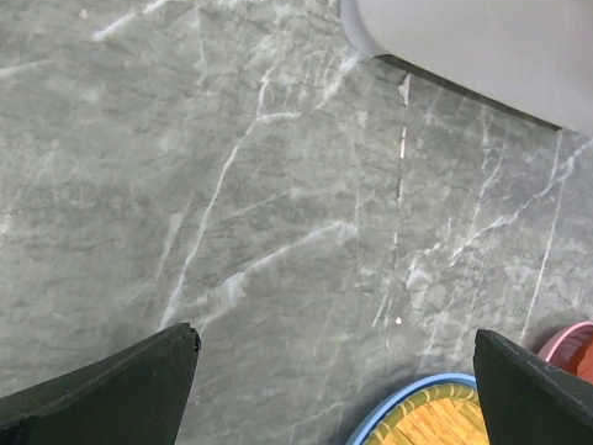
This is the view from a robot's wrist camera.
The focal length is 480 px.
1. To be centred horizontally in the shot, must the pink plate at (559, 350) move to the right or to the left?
Left.
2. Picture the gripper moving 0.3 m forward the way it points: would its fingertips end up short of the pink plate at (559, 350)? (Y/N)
N.
